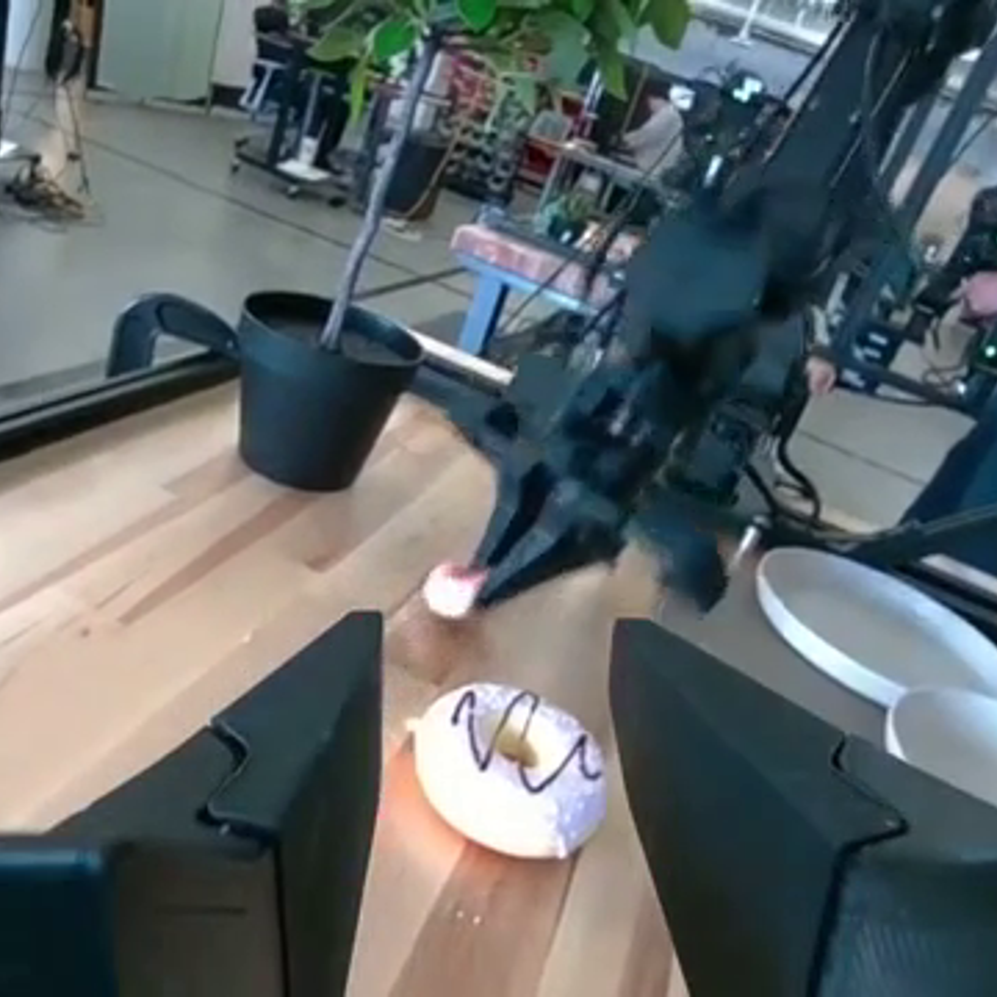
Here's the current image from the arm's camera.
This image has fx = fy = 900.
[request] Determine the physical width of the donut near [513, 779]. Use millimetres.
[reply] Around 80 millimetres, I'd say.
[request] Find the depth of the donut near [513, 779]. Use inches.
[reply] Close to 14.5 inches.
